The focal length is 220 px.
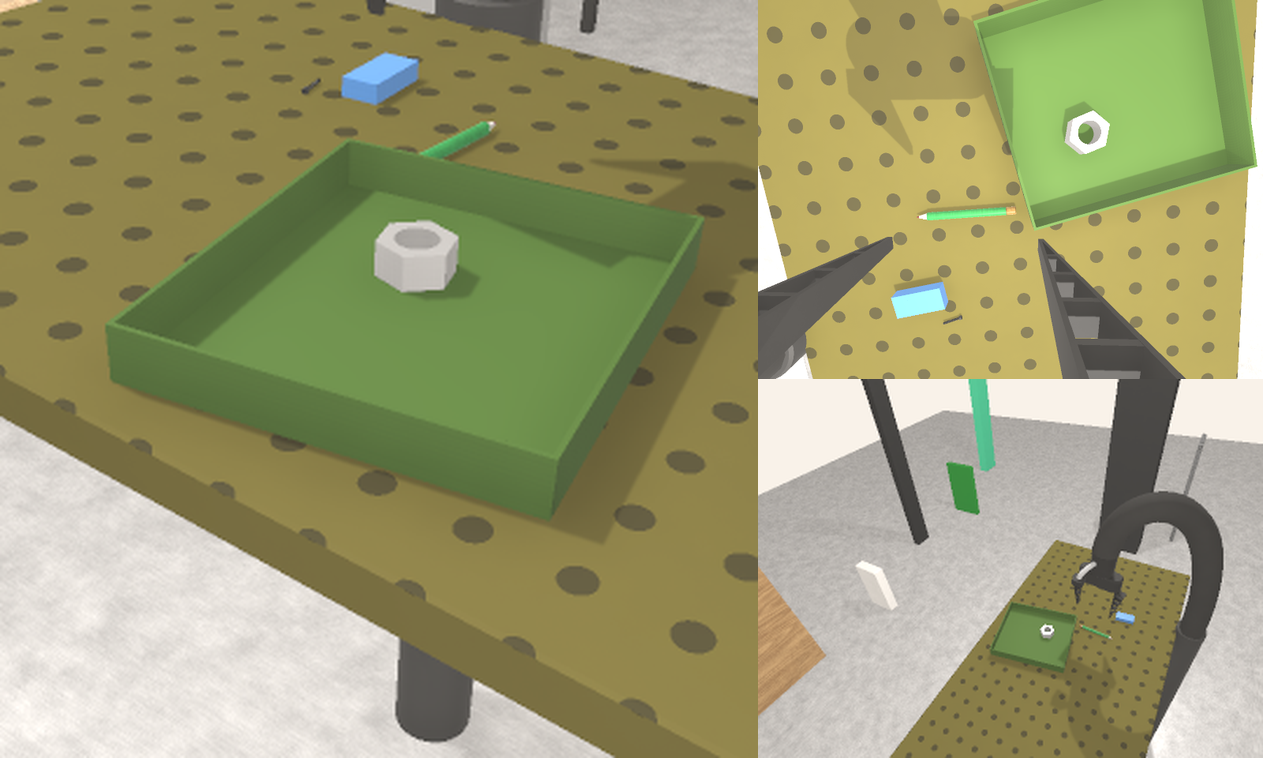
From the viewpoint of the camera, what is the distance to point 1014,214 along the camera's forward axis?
0.866 ft

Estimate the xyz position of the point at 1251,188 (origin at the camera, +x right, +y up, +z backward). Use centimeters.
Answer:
(123.8, 0.2, -113.4)

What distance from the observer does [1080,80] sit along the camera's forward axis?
24.1cm

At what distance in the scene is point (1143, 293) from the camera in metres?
0.280

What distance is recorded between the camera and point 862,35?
235 mm

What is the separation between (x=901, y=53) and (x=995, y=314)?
0.325 m

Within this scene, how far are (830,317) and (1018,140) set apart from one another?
324mm

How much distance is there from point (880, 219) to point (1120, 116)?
304 mm

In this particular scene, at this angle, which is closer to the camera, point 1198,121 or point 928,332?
point 1198,121

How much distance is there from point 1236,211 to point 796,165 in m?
0.523

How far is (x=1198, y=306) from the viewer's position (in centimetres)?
28.3

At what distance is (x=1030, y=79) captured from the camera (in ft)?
0.787

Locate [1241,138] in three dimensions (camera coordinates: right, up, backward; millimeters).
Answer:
(243, 55, -232)

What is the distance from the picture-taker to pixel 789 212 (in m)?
0.261

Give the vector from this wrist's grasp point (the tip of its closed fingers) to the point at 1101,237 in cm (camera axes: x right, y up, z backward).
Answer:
(14.4, -1.9, -11.1)

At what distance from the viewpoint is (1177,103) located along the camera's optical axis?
0.803ft

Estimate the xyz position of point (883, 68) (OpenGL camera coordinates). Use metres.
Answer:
(-0.138, 0.132, -0.240)

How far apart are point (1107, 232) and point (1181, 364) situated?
0.214m

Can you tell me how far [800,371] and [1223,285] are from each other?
192.5 centimetres

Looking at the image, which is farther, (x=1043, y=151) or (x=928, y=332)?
(x=928, y=332)

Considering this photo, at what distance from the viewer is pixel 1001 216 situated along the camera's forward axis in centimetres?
26.4

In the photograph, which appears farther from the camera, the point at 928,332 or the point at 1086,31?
the point at 928,332

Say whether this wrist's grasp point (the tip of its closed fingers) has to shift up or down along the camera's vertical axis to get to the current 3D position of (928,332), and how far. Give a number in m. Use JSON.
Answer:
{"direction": "down", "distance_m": 0.145}

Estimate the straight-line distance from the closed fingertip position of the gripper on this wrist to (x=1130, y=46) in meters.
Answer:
0.263
